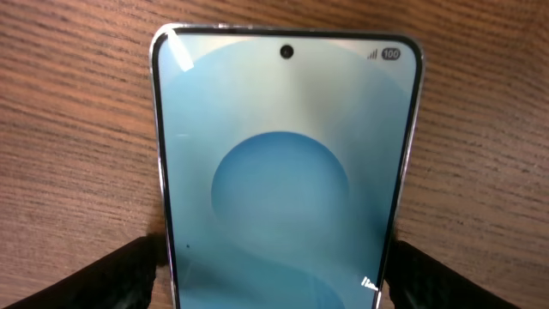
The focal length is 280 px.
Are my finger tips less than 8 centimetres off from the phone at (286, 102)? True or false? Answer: True
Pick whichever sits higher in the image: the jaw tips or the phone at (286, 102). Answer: The phone at (286, 102)
